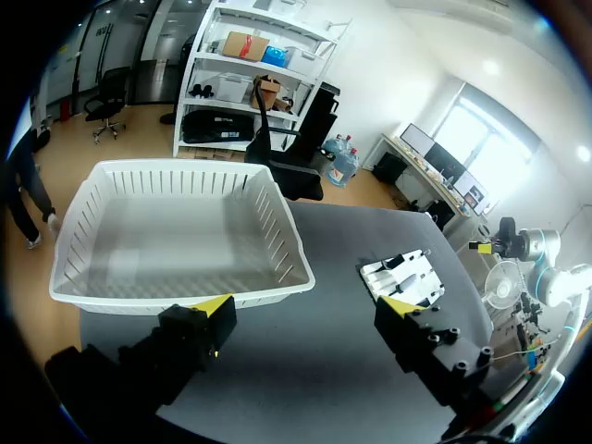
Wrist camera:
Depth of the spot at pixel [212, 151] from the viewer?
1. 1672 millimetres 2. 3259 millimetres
1. 1672 millimetres
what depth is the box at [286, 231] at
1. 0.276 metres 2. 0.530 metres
1. 0.276 metres
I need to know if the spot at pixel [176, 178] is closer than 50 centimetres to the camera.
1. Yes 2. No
1. Yes
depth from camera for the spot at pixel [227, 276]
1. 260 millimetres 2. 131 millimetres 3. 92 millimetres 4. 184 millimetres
1. 260 millimetres
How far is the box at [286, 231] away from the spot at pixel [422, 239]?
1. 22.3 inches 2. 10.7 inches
1. 22.3 inches
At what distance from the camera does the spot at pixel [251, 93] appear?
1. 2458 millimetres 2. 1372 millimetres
2. 1372 millimetres
